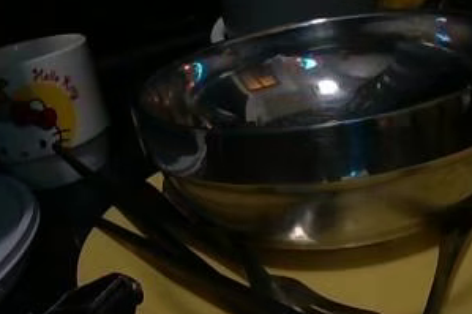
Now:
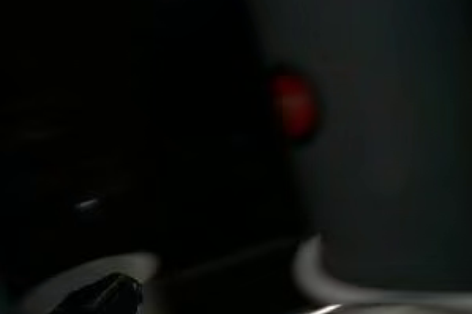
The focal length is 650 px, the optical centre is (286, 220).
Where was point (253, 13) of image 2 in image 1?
out of view
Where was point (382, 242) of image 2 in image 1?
[298, 6]
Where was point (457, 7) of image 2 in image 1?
out of view
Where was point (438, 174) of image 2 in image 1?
out of view
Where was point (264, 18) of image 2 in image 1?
out of view
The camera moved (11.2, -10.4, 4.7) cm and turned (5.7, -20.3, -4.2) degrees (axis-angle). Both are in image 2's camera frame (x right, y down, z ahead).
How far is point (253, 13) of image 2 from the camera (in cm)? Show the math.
Same point in image 1: out of view, so can't triangulate
Estimated depth ≈ 34.5 cm
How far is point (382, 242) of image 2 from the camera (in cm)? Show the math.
Same point in image 1: (298, 6)
Lens distortion: small
Without the rotation = (298, 6) rotated by (-5.7, 20.3, 4.2) degrees = (551, 73)
Parallax in x = 551 - 382 = 169 px
Pixels from centre = 551 - 286 = 265 px
Depth = (focal length × move right - pixels from centre × move ahead) / parallax = (650 × 11.2 - 265 × 4.7) / 169 = (7280 - 1245.5) / 169 = 6034.5 / 169 = 35.7 cm
